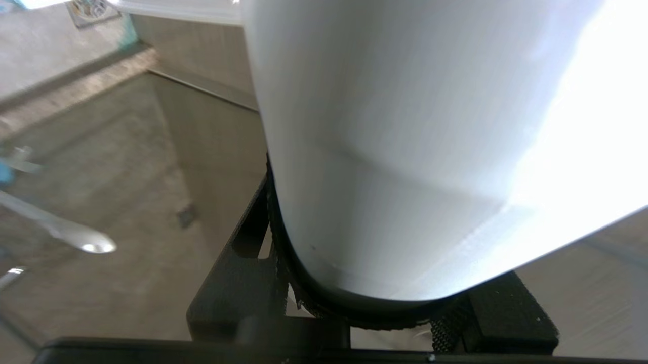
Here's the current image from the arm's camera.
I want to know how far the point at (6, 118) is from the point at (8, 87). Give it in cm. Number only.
5.9
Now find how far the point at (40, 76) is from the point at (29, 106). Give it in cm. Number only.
6.8
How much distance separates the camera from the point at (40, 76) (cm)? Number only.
65.3
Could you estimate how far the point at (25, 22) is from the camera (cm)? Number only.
60.1
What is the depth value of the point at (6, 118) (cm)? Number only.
60.6
